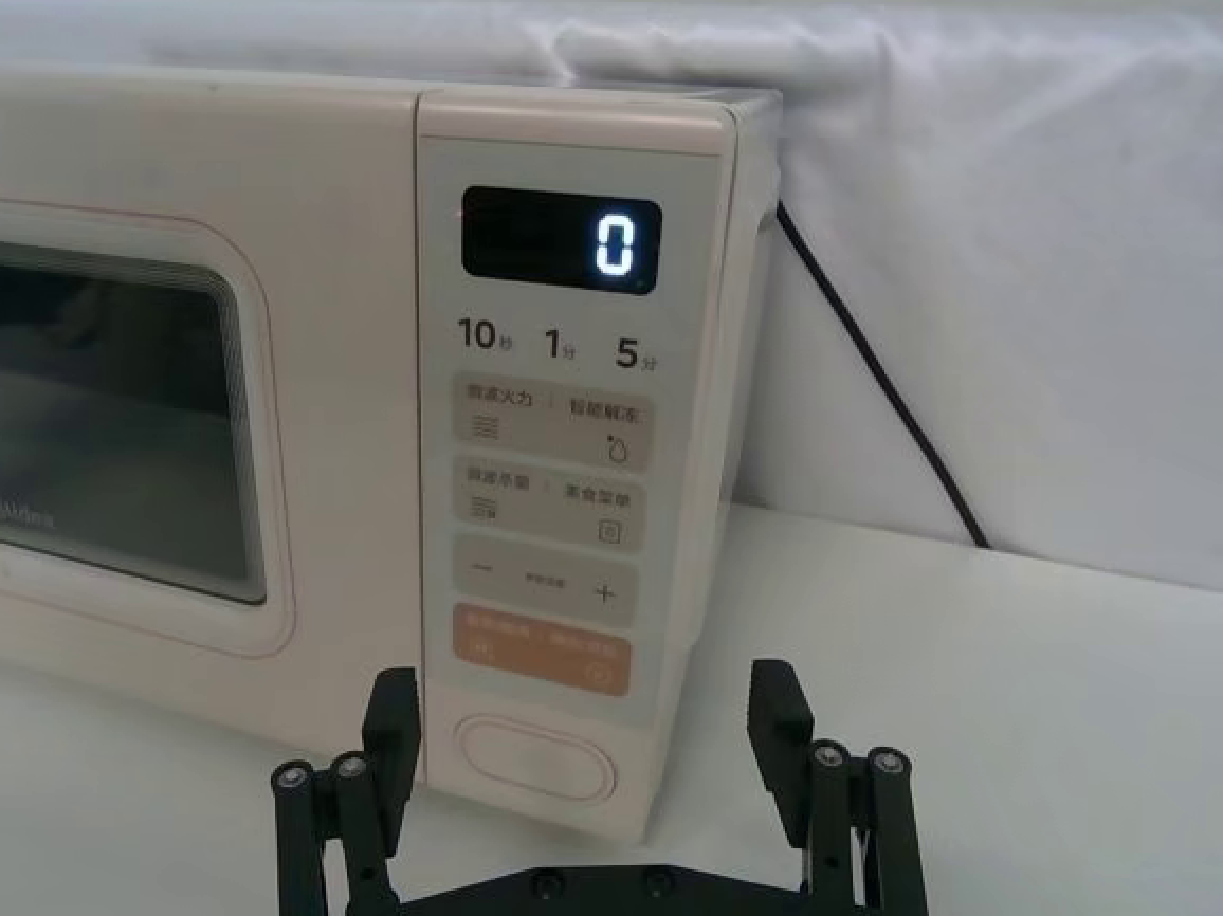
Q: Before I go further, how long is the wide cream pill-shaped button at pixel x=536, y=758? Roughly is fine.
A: Approximately 2 inches.
